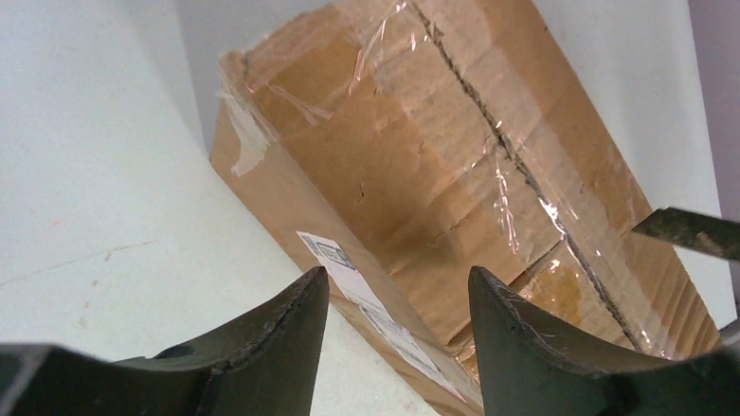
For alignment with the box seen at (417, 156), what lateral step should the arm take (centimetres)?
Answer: 0.7 to the right
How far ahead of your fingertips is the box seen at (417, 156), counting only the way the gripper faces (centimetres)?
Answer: 3.7
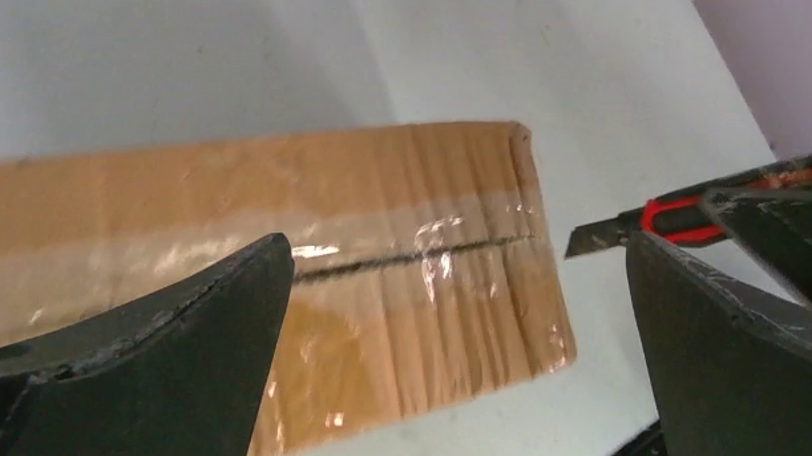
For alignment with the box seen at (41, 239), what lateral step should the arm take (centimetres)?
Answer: 16.0 to the left
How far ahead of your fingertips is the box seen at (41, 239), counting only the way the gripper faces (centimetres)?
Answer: 3.9
